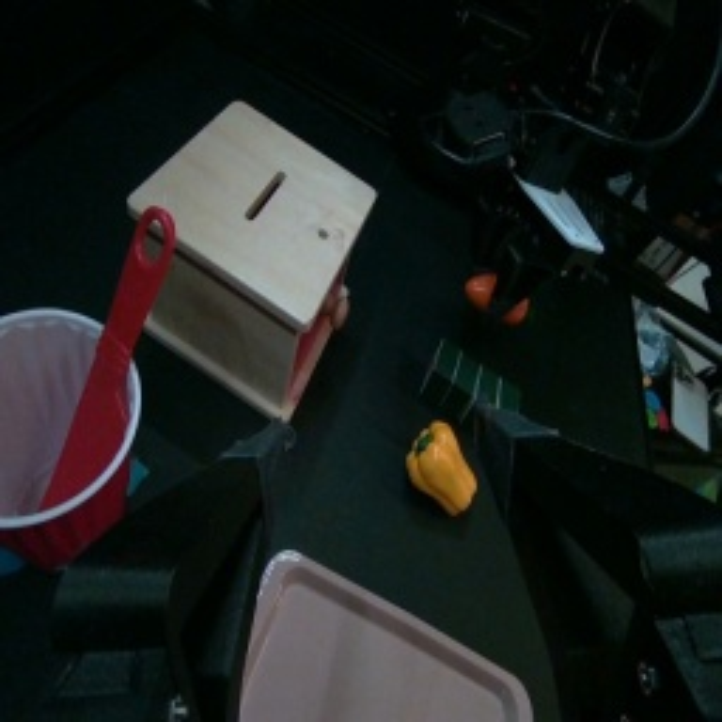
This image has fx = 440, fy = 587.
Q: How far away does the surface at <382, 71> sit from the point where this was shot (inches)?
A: 30.6 in
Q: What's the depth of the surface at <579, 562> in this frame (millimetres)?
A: 111 mm
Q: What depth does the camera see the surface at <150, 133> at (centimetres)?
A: 53.4 cm
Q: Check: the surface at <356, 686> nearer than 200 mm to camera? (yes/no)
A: no
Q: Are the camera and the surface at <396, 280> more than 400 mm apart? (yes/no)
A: yes
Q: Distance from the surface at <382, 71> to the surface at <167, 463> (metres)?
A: 0.642 m
